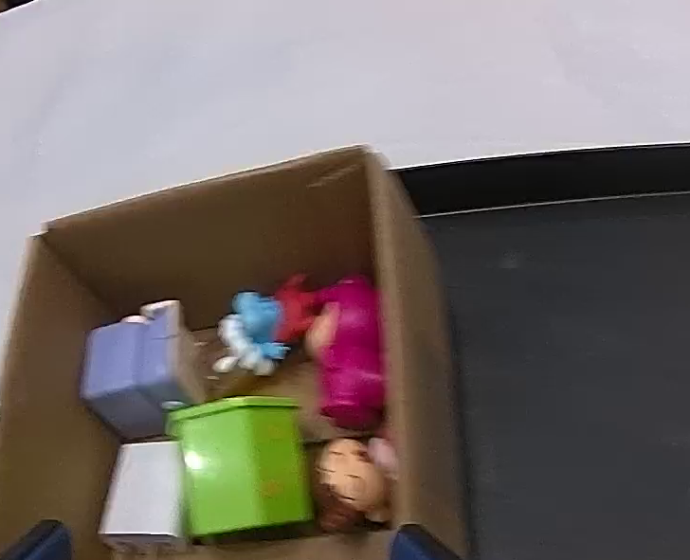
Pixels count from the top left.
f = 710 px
What's the depth to the box at (66, 329) in millimetres? Return JSON. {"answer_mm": 288}
What's the additional depth of pixel (75, 152) compared with pixel (88, 457) in millimetres? Return JSON. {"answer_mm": 201}
Tell me how far into the scene the green cube at (251, 465) sits, measured from the camera. In millimetres, please. Return JSON. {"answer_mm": 248}
Which one is deeper in the image, pixel (424, 199) or pixel (20, 474)? Return JSON. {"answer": "pixel (424, 199)"}
